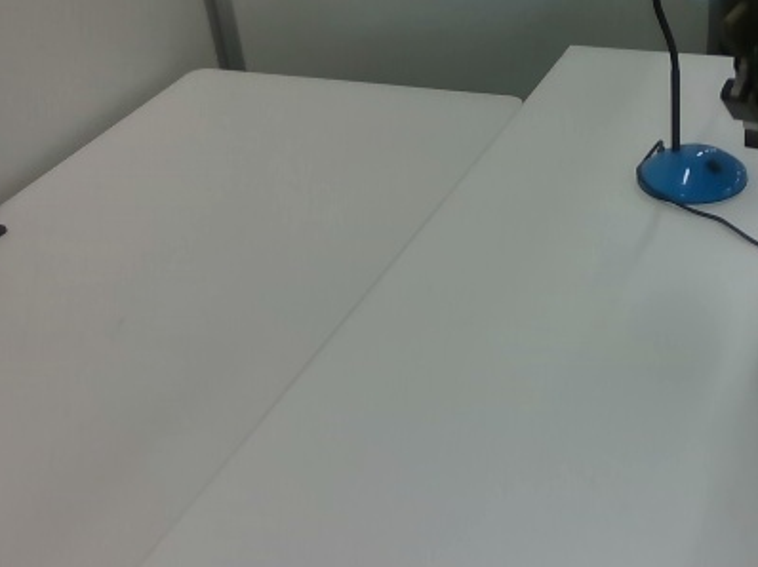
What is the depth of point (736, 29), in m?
1.060
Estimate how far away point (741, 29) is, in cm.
105.6
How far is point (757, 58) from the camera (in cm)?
106.9
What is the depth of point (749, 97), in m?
1.072
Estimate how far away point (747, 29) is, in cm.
105.2
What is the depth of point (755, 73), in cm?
107.6
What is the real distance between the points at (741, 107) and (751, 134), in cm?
6.0
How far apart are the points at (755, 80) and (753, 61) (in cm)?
2.3
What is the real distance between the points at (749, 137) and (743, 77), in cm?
9.0
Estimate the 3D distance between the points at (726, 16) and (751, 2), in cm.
2.5
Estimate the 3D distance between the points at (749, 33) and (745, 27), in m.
0.006
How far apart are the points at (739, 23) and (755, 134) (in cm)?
12.8
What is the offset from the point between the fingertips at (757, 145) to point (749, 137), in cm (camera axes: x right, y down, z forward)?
-1.1, -0.4, -1.7
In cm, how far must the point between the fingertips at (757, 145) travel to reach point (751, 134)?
2.5
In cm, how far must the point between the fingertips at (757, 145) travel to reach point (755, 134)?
2.6
